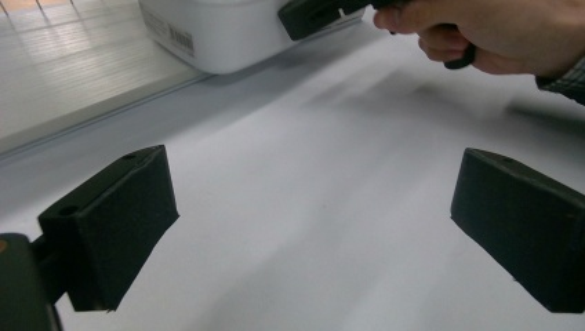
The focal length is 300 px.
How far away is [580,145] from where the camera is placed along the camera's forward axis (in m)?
0.25

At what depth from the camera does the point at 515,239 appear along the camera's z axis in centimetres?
7.5

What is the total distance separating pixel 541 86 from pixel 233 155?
0.794ft

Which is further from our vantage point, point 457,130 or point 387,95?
point 387,95

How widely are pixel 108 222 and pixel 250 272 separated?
9.6 cm

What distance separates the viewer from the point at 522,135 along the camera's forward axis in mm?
250

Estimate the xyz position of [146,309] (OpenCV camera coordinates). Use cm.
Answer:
(-6.5, 6.5, 13.3)

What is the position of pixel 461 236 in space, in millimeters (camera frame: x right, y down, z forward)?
(101, 42, 178)

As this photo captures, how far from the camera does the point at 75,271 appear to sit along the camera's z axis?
60 mm

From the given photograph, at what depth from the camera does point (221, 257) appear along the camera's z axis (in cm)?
15.3

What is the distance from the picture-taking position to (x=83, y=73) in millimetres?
214

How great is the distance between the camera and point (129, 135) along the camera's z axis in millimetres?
199

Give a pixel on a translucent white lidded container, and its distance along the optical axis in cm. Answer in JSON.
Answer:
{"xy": [207, 35], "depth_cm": 19.7}

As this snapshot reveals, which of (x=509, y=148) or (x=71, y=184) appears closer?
(x=71, y=184)

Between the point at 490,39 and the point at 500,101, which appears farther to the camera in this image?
the point at 500,101

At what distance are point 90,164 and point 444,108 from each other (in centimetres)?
27.4

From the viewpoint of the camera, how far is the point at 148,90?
0.21 m

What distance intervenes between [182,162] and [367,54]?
0.721ft
